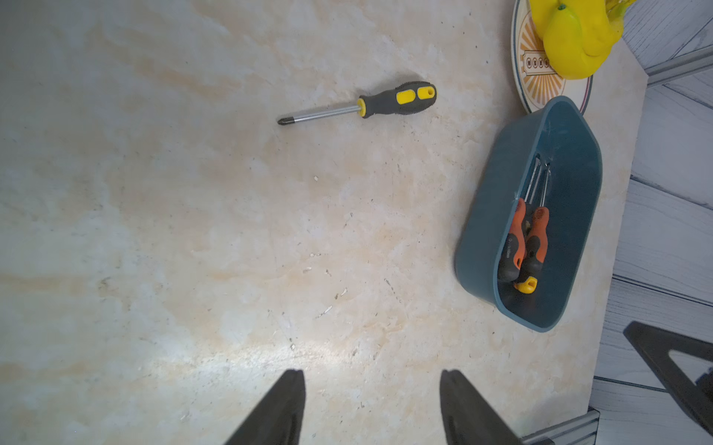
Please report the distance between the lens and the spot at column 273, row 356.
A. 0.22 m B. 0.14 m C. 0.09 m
A
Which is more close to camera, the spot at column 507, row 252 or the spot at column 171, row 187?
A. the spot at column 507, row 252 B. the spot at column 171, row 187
B
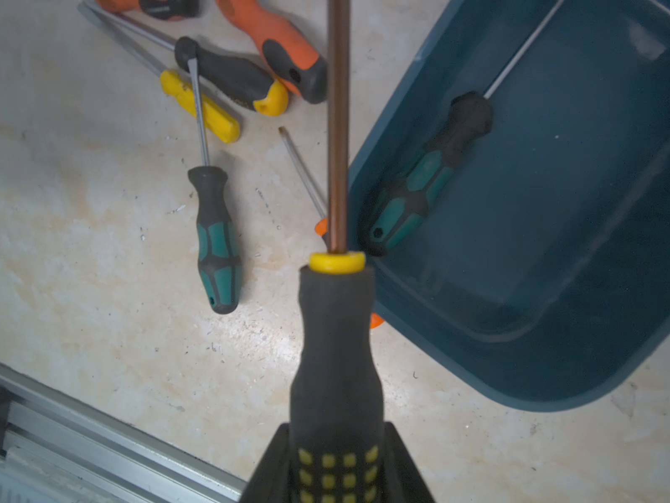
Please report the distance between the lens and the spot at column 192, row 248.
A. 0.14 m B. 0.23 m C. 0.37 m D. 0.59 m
B
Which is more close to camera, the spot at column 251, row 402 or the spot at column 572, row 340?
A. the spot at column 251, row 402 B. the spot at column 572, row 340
B
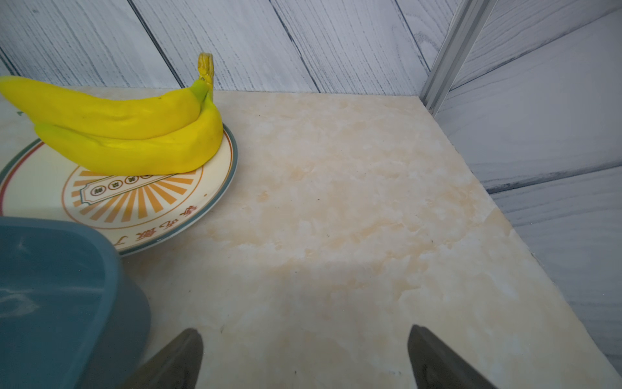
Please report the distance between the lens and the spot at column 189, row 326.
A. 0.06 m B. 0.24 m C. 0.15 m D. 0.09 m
C
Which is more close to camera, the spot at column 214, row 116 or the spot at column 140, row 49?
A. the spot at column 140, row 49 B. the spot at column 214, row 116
B
